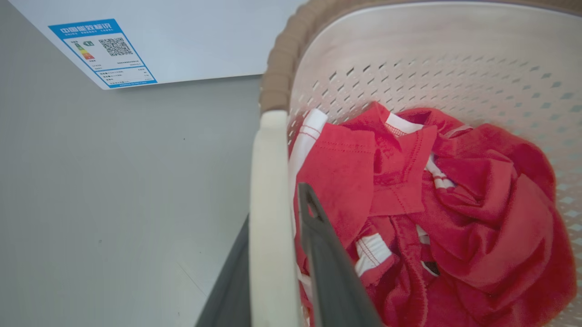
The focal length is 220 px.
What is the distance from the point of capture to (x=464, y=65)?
0.173m

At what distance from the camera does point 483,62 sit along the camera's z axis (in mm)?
168

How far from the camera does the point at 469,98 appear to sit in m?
0.195

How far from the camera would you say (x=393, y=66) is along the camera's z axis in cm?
16.6

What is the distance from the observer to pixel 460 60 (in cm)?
16.9

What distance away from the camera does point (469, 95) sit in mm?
192

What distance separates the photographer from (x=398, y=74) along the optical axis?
6.82 inches

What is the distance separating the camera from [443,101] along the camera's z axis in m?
0.199
